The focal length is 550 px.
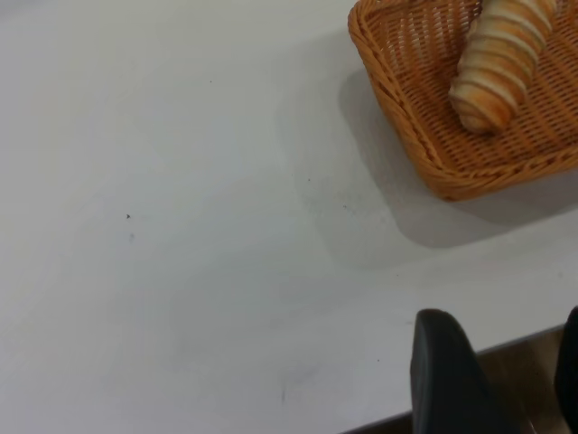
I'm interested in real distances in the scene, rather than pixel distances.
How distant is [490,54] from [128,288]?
0.358m

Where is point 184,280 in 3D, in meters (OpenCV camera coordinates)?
(-0.093, 0.048, 0.469)

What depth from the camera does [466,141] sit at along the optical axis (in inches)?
19.12

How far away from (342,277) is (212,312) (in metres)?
0.111

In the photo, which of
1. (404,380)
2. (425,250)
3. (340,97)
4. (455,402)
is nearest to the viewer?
(455,402)

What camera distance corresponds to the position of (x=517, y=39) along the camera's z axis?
0.458 metres

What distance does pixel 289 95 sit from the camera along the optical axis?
549 mm

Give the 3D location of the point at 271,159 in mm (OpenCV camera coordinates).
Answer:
(-22, -60, 516)

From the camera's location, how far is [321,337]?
0.437 m

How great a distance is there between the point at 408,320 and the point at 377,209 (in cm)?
10.2

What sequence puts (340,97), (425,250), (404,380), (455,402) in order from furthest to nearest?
(340,97) → (425,250) → (404,380) → (455,402)

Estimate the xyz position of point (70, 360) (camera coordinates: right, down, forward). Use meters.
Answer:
(-0.179, 0.109, 0.446)

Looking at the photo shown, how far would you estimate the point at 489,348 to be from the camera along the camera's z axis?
0.423 meters

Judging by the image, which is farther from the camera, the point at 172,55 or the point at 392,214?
the point at 172,55

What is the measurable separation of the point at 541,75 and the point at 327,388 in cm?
34.2

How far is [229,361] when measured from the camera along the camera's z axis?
0.435 meters

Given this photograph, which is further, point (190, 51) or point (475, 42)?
point (190, 51)

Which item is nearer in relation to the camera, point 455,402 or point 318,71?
point 455,402

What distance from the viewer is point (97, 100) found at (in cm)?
56.6

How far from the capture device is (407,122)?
0.399 meters

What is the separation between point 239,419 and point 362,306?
12.8 cm

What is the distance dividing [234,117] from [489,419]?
48.5cm

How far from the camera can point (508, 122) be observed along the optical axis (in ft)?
1.530
